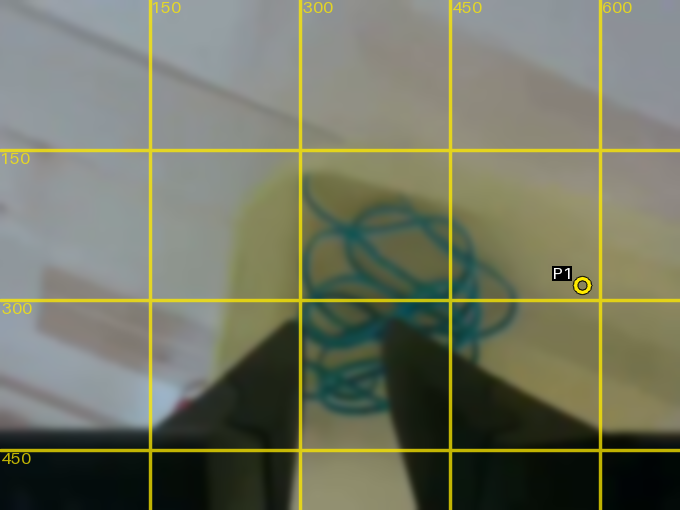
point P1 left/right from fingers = right by 9.3 cm
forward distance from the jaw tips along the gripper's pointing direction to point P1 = 5.7 cm
